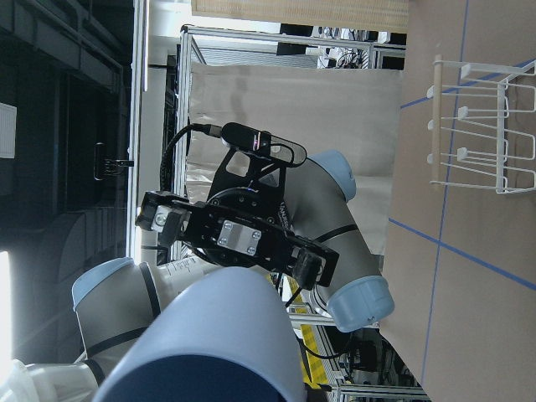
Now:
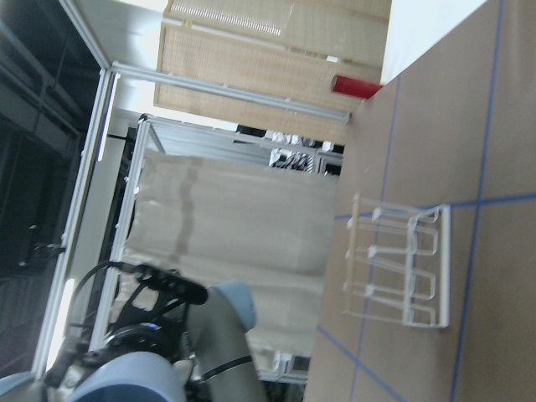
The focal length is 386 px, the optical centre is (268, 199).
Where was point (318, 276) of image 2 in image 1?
[382, 177]
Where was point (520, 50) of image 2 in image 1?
out of view
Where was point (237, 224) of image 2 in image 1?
[293, 130]
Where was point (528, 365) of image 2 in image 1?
out of view
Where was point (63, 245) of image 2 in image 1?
[130, 159]
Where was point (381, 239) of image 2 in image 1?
hidden
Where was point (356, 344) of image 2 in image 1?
[435, 229]
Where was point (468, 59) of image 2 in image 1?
out of view
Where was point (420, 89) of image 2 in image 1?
out of view
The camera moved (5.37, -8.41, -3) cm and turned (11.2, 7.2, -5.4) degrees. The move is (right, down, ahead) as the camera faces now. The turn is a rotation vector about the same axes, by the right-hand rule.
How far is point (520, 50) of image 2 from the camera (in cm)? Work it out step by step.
Same point in image 1: out of view, so can't triangulate
Estimated depth ≈ 64.7 cm
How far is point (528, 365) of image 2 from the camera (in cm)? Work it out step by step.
Same point in image 1: out of view, so can't triangulate
Estimated depth ≈ 52.9 cm
